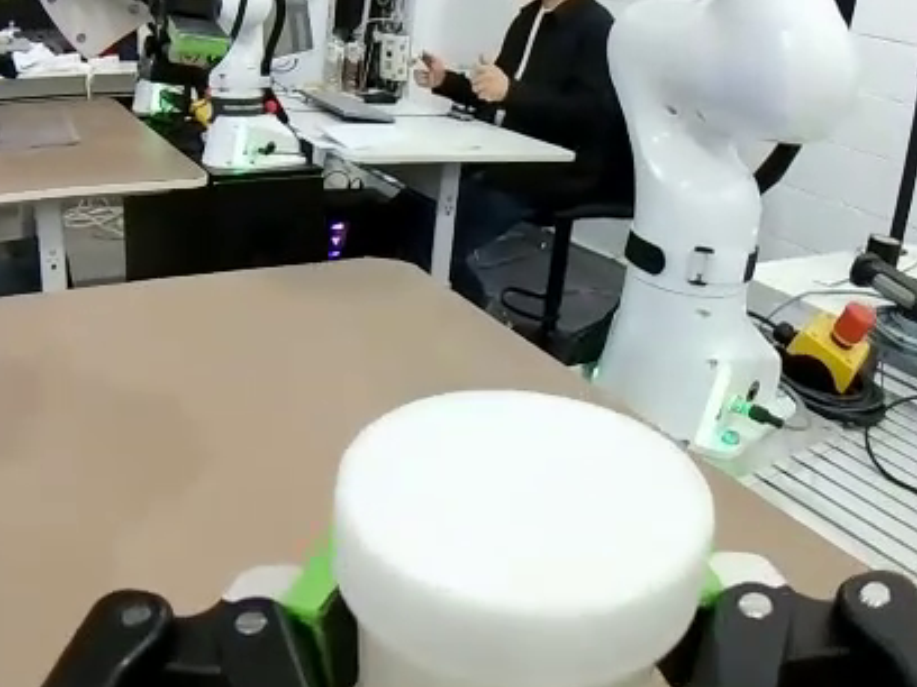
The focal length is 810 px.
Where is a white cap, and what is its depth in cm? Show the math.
Location: (524, 533)
Opposite edges: (336, 543), (709, 543)
Size in the image = 709 - 336 = 373 px
Real size ≈ 4.7 cm
Depth = focal length * real size / size in the image = 810 * 4.7 / 373 = 10.2 cm
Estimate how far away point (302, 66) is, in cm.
254.2
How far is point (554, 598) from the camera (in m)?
0.085
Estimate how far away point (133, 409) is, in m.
0.428
